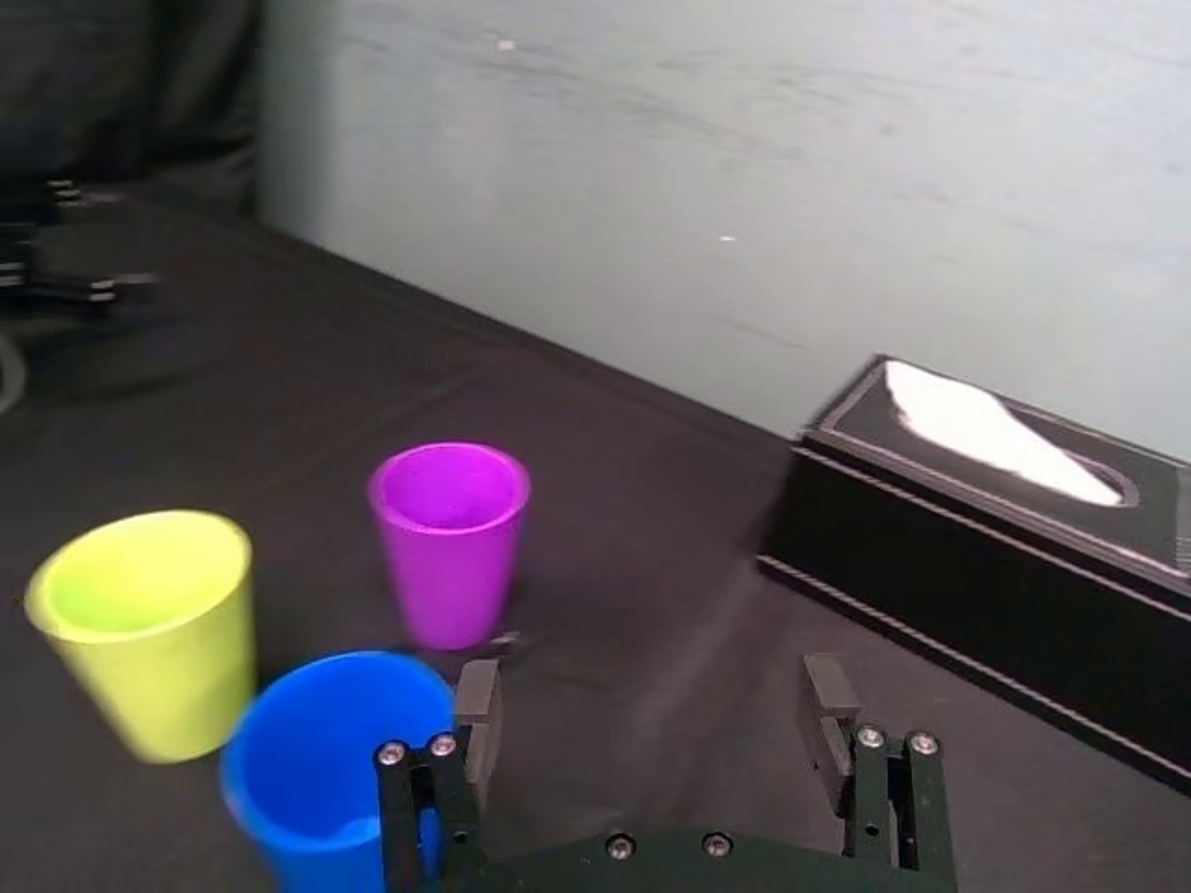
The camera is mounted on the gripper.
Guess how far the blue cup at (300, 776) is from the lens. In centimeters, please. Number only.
24.0
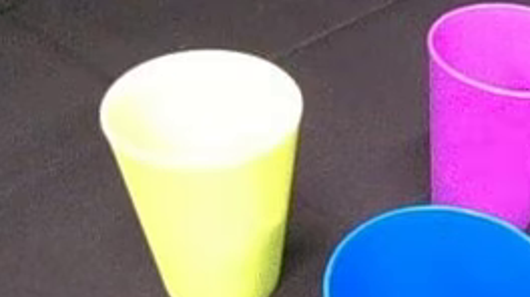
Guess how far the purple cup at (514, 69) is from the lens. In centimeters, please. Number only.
33.0
